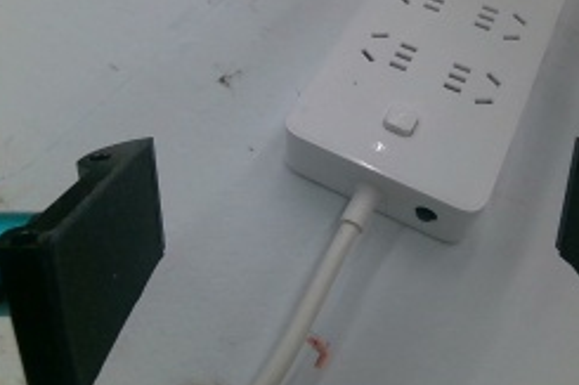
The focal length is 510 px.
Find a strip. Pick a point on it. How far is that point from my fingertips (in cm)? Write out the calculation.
Where the fingertips would meet: at (358, 194), depth ≈ 11.4 cm
Strip: at (445, 43), depth ≈ 23.4 cm
Forward = object depth − fingertip depth = 23.4 − 11.4 = 12.0 cm
Right of the fingertips ≈ 5.0 cm
Down from the fingertips ≈ -6.1 cm
Distance = √(forward² + right² + down²) = √(12.0² + 5.0² + (-6.1)²) = 14.4 cm
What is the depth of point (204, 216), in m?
0.220
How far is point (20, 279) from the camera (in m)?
0.067
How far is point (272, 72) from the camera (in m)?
0.262
